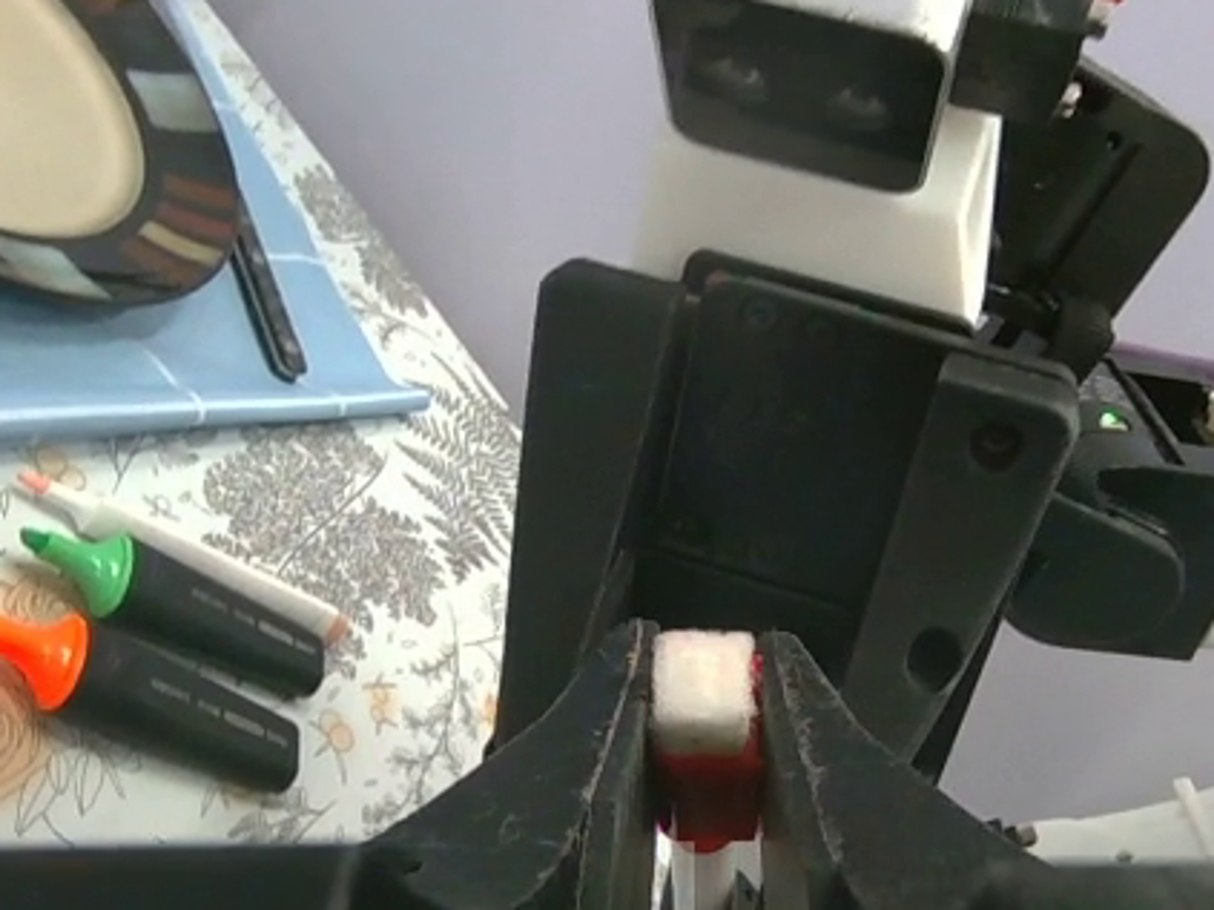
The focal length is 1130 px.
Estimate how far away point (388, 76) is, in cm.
59.7
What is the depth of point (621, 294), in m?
0.165
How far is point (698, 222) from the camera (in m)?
0.175
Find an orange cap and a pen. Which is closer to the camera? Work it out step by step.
Orange cap: at (47, 653), depth ≈ 27.2 cm
Pen: at (99, 518), depth ≈ 31.6 cm
Comparison: 27.2 < 31.6
Answer: orange cap
